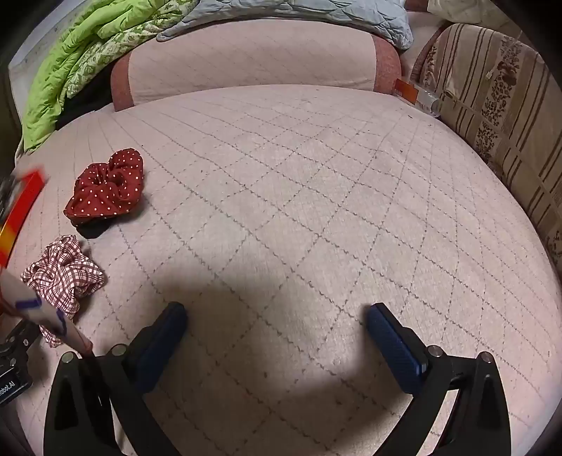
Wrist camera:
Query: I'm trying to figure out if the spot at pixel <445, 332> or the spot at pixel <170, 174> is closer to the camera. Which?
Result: The spot at pixel <445, 332>
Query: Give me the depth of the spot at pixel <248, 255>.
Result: Around 0.130 meters
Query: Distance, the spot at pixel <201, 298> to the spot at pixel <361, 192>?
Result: Around 0.144 meters
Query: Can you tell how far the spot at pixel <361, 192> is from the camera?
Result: Around 0.166 meters
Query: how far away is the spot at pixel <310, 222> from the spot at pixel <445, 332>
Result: Around 0.121 meters
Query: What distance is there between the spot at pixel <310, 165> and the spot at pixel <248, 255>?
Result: Around 0.106 meters
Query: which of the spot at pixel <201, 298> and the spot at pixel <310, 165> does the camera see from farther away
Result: The spot at pixel <310, 165>
